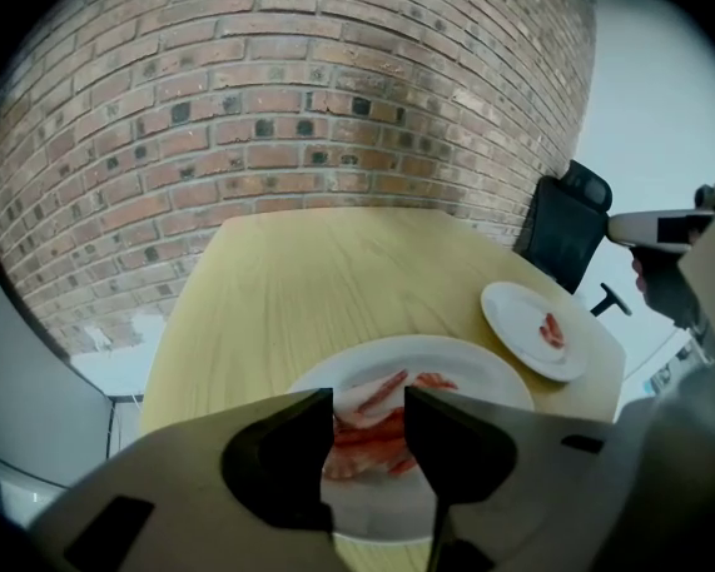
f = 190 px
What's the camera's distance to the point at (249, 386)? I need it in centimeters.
11.7 cm, roughly.
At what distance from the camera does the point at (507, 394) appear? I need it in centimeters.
About 10.4 cm from the camera.
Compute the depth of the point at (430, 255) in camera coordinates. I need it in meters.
The depth is 0.291 m.
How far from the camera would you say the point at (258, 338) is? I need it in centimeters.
15.0 cm or so.
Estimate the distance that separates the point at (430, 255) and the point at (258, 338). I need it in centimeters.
Best guess: 26.4 cm.
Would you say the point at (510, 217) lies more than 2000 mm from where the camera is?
no
